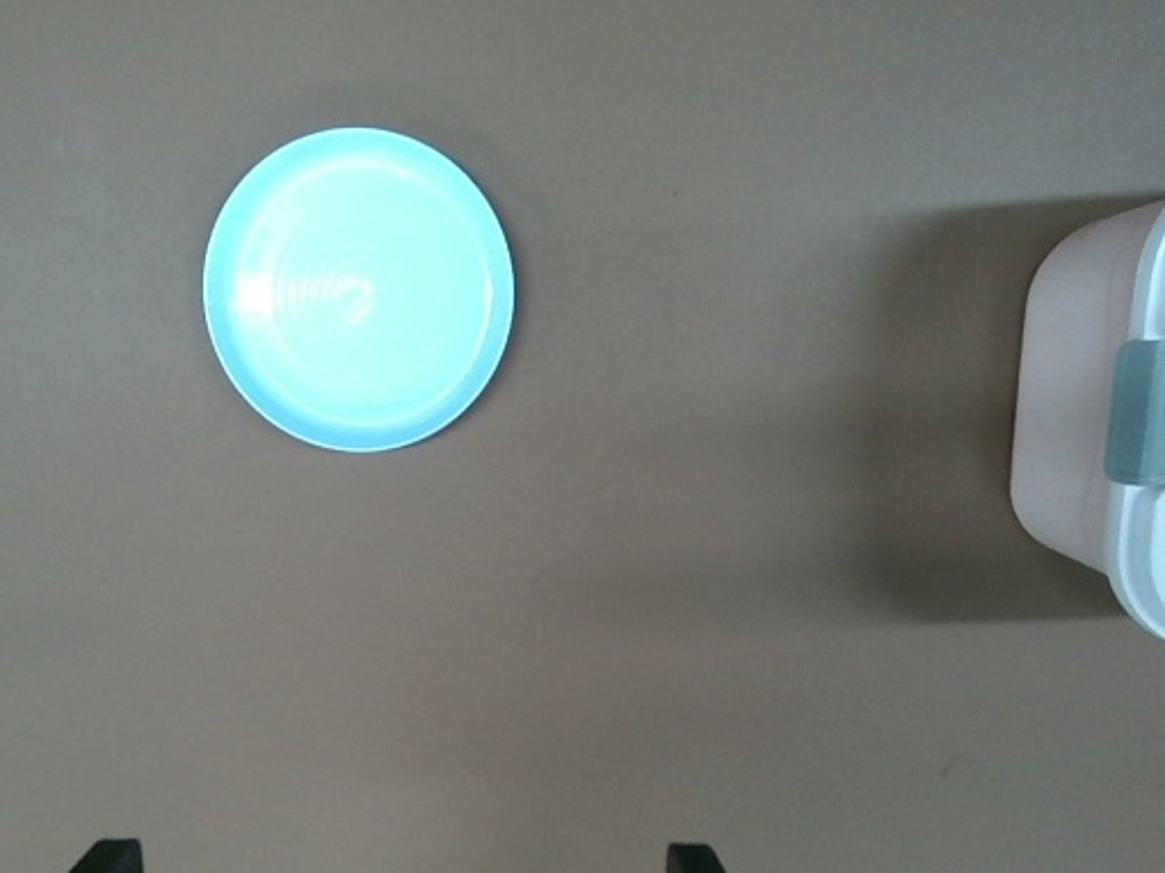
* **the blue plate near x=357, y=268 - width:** 18.5 centimetres.
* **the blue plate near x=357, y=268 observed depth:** 53.0 centimetres.
